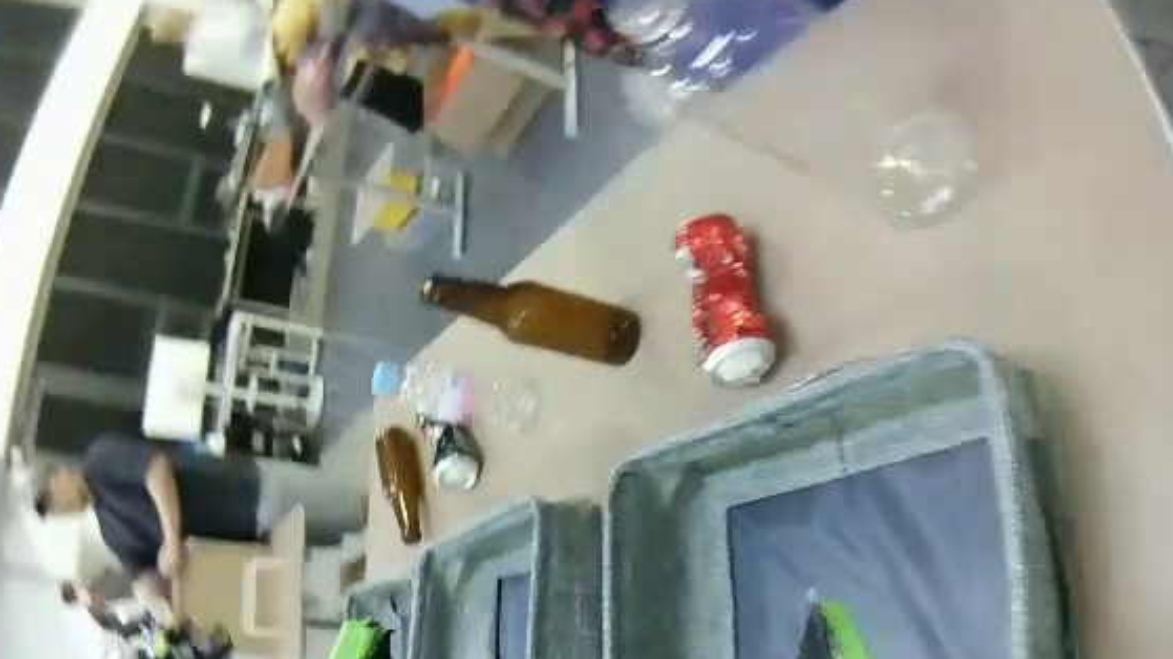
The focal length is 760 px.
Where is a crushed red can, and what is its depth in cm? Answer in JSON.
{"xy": [735, 338], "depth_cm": 49.5}
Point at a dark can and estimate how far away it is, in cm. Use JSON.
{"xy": [456, 458], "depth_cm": 89.0}
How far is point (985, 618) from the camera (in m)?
0.343
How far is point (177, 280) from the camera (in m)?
5.315
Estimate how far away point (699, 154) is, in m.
0.619
